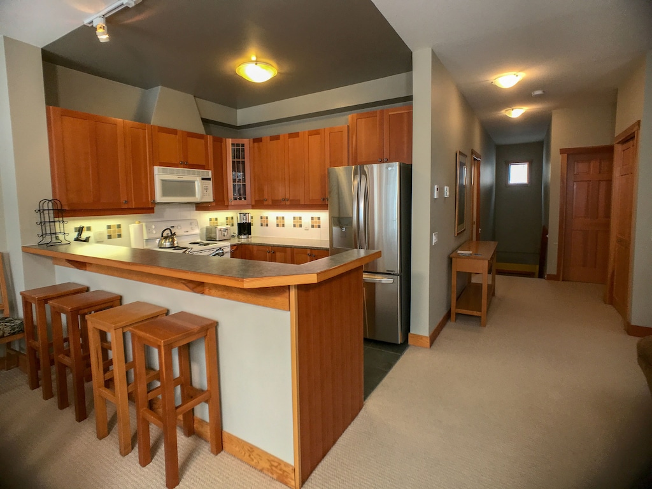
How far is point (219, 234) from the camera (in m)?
4.70
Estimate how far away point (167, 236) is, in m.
3.91
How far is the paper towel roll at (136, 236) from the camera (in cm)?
388.7
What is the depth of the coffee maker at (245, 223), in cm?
513.7
